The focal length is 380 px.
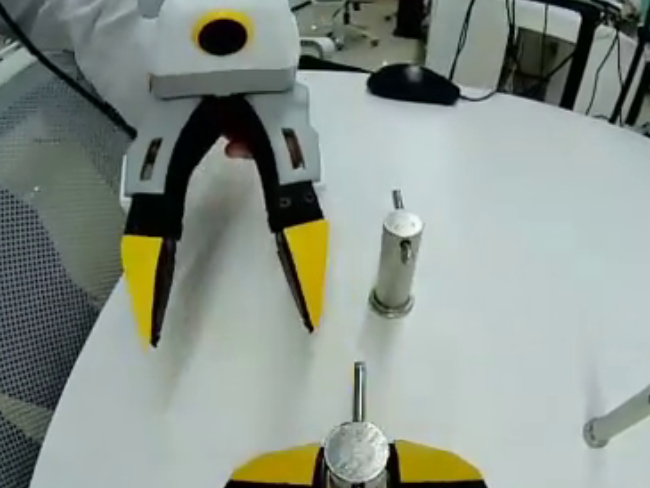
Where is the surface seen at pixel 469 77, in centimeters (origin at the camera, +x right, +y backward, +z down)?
(70.7, -166.7, -85.5)

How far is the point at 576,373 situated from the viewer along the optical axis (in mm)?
178

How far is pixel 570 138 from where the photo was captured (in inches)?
14.72

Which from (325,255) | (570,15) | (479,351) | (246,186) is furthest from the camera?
(570,15)

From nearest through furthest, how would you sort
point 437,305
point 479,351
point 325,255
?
point 325,255 → point 479,351 → point 437,305

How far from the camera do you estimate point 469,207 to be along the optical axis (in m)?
0.280

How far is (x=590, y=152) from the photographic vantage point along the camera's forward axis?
1.163ft

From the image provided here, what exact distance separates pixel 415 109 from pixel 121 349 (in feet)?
1.218

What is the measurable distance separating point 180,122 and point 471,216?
0.697ft

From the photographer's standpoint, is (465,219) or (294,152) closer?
(294,152)

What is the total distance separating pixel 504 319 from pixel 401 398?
0.084m

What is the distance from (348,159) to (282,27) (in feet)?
0.600

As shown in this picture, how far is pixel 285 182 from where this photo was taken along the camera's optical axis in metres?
0.177

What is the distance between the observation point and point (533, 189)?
0.980 ft

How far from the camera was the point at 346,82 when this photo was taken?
0.457m

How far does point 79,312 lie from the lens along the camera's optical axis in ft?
0.775

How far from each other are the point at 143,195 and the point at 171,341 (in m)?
0.091

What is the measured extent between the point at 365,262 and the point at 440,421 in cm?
11.2

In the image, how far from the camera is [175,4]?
0.423 ft

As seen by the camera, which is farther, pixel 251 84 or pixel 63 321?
pixel 63 321

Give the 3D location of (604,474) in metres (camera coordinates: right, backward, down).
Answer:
(0.151, -0.132, 0.120)

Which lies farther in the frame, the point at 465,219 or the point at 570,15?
the point at 570,15

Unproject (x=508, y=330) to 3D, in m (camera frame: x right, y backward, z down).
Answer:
(0.110, -0.202, 0.050)
